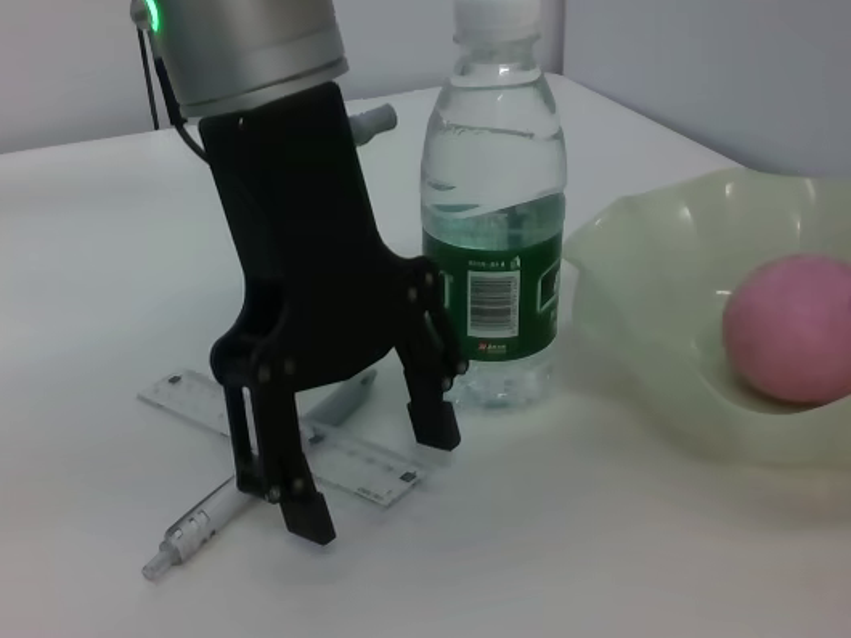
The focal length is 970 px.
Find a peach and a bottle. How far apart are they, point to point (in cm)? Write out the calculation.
Peach: at (792, 328), depth ~ 39.3 cm
Bottle: at (493, 200), depth ~ 38.1 cm
Gap in the image plane ~ 13.1 cm
Depth gap = 39.3 - 38.1 = 1.2 cm
Total distance = sqrt(gap in the image plane**2 + depth gap**2) = sqrt(13.1**2 + 1.2**2) = 13.2 cm
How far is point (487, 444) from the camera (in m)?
0.410
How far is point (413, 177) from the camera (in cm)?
67.5
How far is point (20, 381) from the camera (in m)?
0.474
